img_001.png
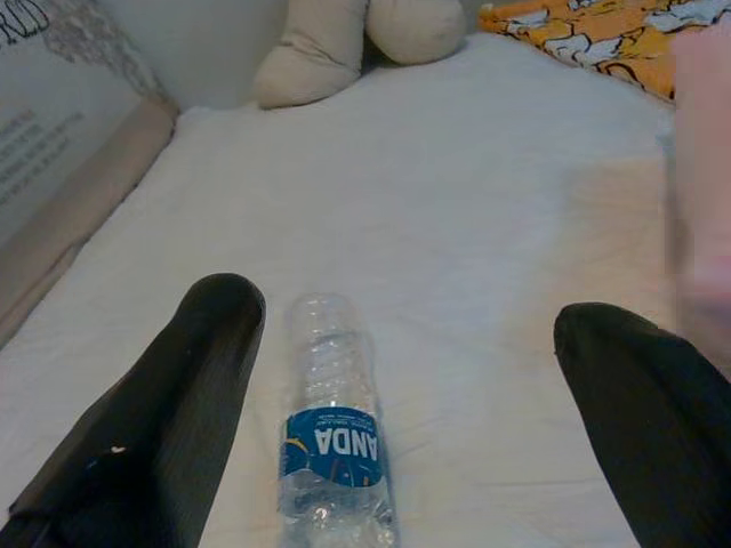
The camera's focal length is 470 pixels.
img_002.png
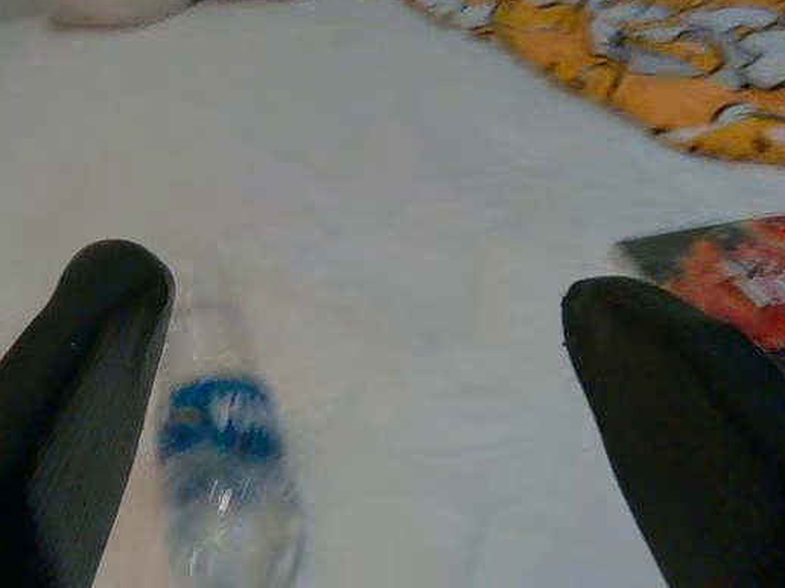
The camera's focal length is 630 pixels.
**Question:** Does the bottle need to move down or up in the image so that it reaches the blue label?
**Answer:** up

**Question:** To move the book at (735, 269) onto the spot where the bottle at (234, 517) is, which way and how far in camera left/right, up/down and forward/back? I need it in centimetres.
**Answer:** left by 31.1, down by 10.7 and back by 12.4

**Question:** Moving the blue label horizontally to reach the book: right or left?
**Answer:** right

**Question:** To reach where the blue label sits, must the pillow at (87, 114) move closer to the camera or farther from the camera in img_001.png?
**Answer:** closer

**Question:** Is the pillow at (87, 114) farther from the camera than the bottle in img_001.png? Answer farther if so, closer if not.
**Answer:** farther

